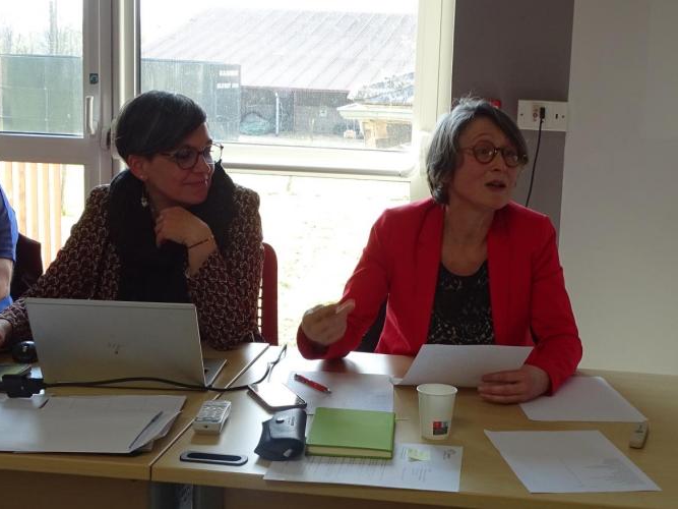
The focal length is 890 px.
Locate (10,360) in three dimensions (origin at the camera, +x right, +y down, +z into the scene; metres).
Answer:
(-0.68, 0.22, 1.90)

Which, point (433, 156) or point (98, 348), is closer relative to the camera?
point (98, 348)

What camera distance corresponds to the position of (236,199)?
2.21 m

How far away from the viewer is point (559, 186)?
315 centimetres

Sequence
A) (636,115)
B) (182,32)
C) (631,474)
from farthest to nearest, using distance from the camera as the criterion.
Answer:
(182,32)
(636,115)
(631,474)

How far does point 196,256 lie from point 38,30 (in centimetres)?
200

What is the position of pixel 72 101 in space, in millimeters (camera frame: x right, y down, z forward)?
(-1069, -616, 3673)

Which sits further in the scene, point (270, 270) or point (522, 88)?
point (522, 88)

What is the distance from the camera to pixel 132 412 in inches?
61.5

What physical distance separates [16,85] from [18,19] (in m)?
0.26

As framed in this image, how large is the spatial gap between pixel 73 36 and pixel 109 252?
1.77 m

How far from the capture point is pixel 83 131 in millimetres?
3652

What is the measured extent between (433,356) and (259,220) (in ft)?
2.37

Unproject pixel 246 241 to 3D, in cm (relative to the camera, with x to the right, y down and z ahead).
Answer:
(-22, -3, 218)

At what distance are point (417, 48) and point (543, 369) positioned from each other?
6.26ft

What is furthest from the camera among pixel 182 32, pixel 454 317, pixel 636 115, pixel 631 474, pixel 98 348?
pixel 182 32

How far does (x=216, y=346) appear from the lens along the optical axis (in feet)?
6.68

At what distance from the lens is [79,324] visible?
1.69m

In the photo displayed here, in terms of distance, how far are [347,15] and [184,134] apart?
1.58 metres

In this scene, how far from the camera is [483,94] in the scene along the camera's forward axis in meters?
3.15

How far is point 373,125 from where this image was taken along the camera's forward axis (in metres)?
3.53

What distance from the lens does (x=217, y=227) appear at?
2167 mm

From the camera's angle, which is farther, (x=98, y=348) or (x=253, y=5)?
(x=253, y=5)
